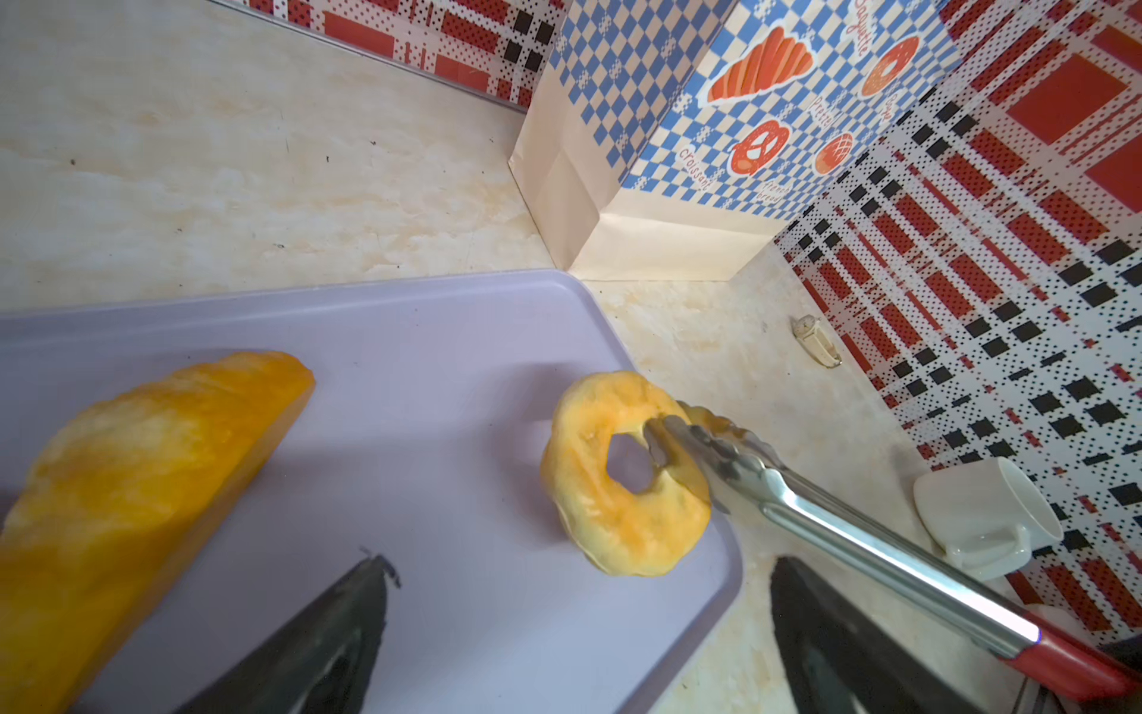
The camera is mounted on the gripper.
width of the white cup? No need to be exact.
116 millimetres.
Find which of the white cup and the checkered paper bag lies farther from the camera.
The white cup.
